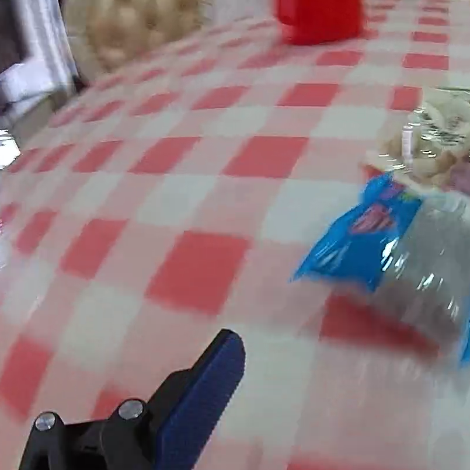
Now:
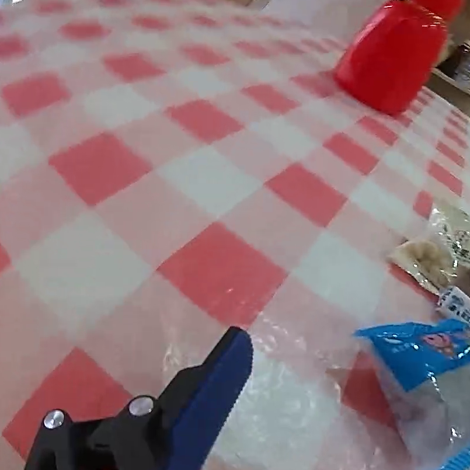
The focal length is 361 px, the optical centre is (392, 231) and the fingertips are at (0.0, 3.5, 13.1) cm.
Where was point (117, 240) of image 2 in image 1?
[114, 292]
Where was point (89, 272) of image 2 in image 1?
[101, 328]
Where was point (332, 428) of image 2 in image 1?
[319, 370]
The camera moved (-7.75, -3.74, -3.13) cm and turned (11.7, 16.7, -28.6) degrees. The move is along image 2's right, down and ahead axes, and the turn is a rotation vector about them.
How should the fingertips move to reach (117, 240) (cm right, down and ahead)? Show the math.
In image 1: (114, 292)
Lens distortion: too large to triangulate
Estimated depth ≈ 14.6 cm
Right of the camera ≈ -14.2 cm
Down from the camera ≈ 0.5 cm
Offset = (right, down, depth) − fingertips = (-14.2, 0.5, 14.6) − (0.0, 3.5, 13.1) = (-14.2, -3.0, 1.5) cm
Between the fingers? no
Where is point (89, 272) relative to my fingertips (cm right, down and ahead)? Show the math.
In image 1: (101, 328)
Lens distortion: too large to triangulate
Estimated depth ≈ 12.4 cm
Right of the camera ≈ -14.3 cm
Down from the camera ≈ 2.0 cm
Offset = (right, down, depth) − fingertips = (-14.3, 2.0, 12.4) − (0.0, 3.5, 13.1) = (-14.3, -1.5, -0.7) cm
Between the fingers? no
